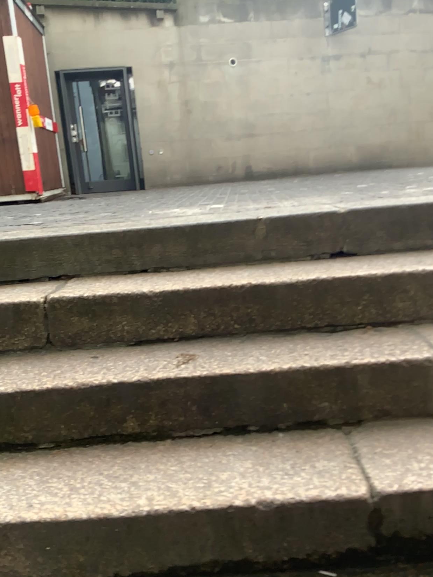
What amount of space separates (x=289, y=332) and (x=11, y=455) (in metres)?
0.86

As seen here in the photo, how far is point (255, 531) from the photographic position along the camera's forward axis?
3.86ft

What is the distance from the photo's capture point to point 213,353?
1584 millimetres

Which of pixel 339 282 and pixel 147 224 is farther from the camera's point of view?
pixel 147 224

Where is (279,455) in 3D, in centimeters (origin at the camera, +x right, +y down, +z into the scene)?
(15, 40, 133)

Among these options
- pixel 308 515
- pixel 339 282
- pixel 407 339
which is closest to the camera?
pixel 308 515

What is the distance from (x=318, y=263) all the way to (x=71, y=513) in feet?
3.55

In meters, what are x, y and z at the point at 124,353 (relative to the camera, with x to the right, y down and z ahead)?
(-0.27, 0.19, 1.64)

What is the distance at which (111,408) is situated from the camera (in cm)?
145

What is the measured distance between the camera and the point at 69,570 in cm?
120

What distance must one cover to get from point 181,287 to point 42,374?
48 centimetres

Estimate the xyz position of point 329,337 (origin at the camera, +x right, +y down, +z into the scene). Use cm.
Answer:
(34, 15, 165)

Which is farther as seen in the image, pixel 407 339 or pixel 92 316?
pixel 92 316

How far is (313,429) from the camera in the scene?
145cm

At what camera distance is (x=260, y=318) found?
5.61ft

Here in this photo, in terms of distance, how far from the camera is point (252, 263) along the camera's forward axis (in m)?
1.95

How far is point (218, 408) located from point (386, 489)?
47cm

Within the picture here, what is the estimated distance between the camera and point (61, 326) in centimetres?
171

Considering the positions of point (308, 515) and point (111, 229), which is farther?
point (111, 229)

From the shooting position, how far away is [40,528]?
1.18 metres

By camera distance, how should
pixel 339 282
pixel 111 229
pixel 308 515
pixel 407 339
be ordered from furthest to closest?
pixel 111 229 > pixel 339 282 > pixel 407 339 > pixel 308 515

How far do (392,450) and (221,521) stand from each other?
44 centimetres

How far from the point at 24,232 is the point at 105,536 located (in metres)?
1.19
